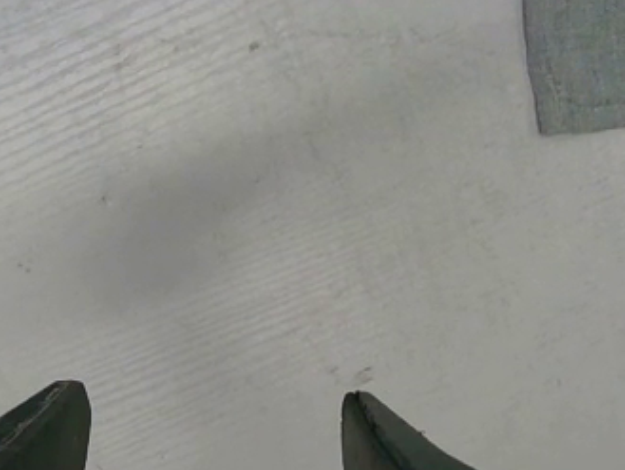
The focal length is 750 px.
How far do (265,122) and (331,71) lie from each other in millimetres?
29

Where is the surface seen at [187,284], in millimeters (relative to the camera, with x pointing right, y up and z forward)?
(-46, -18, 272)

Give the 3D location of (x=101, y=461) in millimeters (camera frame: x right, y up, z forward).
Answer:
(-81, -87, 274)

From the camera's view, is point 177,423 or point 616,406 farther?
point 616,406

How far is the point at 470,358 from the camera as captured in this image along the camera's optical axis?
301 millimetres

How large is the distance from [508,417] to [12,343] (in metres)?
0.198

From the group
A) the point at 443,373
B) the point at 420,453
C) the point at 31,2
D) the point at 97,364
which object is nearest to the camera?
the point at 420,453

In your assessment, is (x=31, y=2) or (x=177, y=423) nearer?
(x=31, y=2)

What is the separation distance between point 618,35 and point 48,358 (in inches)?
9.49

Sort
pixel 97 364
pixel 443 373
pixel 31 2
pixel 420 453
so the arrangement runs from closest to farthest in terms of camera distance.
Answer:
pixel 420 453 → pixel 31 2 → pixel 97 364 → pixel 443 373

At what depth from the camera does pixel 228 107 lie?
267mm

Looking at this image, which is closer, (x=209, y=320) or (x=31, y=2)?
(x=31, y=2)

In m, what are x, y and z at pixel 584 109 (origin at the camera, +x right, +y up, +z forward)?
(0.100, 0.046, 0.296)

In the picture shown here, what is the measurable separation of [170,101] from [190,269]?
0.059m

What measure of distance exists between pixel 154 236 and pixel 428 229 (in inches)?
4.03

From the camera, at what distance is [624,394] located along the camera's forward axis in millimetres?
319

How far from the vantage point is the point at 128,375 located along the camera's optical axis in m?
0.272

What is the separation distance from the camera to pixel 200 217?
27.0 centimetres

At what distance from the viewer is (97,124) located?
25.8cm

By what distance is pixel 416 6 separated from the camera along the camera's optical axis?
277 mm

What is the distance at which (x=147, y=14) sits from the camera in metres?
0.257

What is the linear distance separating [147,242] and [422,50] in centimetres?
12.0

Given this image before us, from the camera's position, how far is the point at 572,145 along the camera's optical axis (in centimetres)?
29.7
